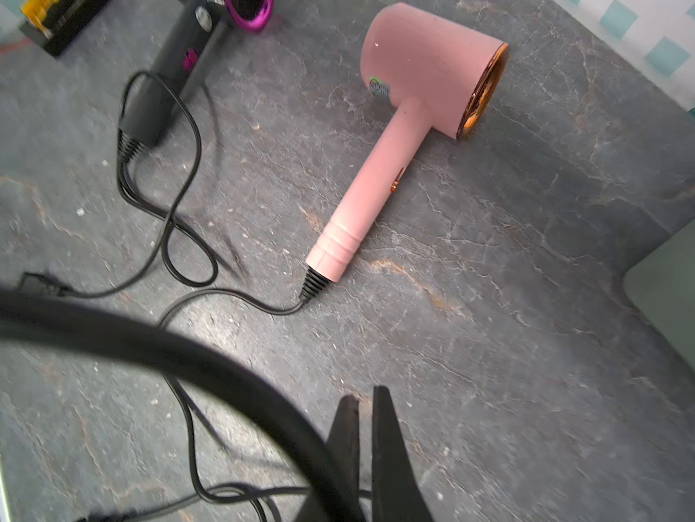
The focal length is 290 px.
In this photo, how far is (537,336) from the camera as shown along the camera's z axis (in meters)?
0.235

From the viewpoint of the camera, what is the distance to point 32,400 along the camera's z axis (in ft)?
1.000

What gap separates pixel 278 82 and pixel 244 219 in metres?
0.155

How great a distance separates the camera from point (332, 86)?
12.56 inches

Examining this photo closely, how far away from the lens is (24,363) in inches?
12.41

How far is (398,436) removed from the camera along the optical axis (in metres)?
0.077

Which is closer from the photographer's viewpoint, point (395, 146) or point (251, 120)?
point (395, 146)

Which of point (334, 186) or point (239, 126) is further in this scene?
point (239, 126)

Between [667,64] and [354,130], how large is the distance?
1.039ft

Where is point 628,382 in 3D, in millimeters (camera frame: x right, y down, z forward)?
(215, 86, 217)

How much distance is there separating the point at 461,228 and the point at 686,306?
0.157m

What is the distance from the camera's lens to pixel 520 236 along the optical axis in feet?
0.828

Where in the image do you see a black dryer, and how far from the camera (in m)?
(173, 81), 0.324 m

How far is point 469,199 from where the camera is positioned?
0.876ft

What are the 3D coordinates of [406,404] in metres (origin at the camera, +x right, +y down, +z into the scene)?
(0.050, 0.110, 0.243)

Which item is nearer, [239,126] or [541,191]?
[541,191]

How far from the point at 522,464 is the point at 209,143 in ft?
1.345

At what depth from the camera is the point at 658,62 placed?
0.276m

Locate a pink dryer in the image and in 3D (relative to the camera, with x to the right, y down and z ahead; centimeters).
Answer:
[426,77], at (6.5, -14.0, 23.3)
